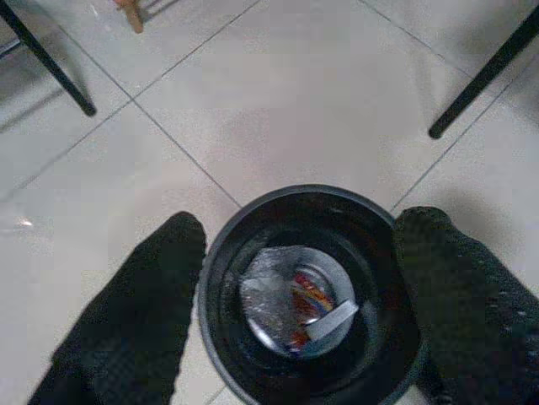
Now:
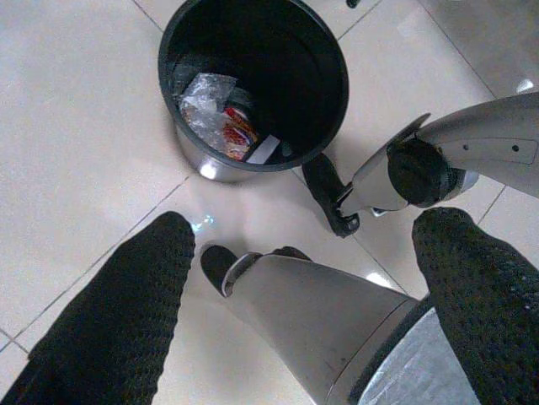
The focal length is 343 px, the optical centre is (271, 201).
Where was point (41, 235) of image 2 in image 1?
out of view
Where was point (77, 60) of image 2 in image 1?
hidden
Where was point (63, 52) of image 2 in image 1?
hidden
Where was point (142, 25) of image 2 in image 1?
[211, 197]
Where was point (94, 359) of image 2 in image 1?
on the gripper
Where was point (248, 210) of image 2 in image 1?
out of view
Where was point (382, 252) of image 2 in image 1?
out of view
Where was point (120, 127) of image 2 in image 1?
hidden
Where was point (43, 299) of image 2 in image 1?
out of view
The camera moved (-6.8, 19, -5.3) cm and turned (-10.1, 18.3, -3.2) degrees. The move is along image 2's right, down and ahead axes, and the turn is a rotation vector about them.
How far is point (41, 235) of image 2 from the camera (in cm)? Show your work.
Same point in image 1: out of view, so can't triangulate
Depth by eye: about 54.4 cm
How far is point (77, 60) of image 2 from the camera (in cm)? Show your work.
Same point in image 1: hidden, so can't triangulate
Depth by eye: about 57.9 cm
